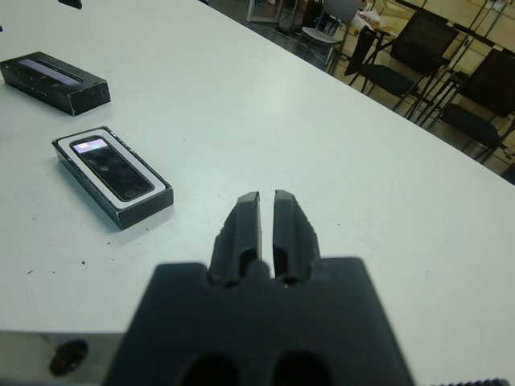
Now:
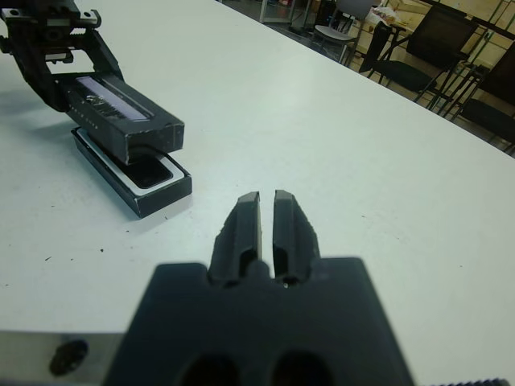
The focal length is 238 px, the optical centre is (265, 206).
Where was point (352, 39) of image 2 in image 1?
[338, 42]
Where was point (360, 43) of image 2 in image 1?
[346, 46]
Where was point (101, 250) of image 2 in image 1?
[83, 262]
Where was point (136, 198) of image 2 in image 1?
[117, 211]
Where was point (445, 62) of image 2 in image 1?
[427, 67]
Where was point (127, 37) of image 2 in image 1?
[110, 40]
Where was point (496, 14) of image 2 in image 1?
[477, 21]
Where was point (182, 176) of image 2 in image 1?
[163, 188]
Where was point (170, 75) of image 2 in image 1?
[154, 81]
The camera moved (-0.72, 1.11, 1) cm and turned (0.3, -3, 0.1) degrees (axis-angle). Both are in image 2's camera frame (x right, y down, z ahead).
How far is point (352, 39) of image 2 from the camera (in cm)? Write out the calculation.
Same point in image 1: (338, 42)
Lens distortion: small
Corrected for the turn = (338, 42) rotated by (-0.3, 3, -0.1) degrees = (351, 41)
Shift in y = 41 − 39 = 2 px, too small to triangulate
Estimated depth ≈ 208.4 cm
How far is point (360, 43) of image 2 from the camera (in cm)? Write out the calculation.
Same point in image 1: (346, 46)
Lens distortion: small
Corrected for the turn = (346, 46) rotated by (-0.3, 3, -0.1) degrees = (360, 45)
Shift in y = 45 − 43 = 2 px, too small to triangulate
Estimated depth ≈ 220.4 cm
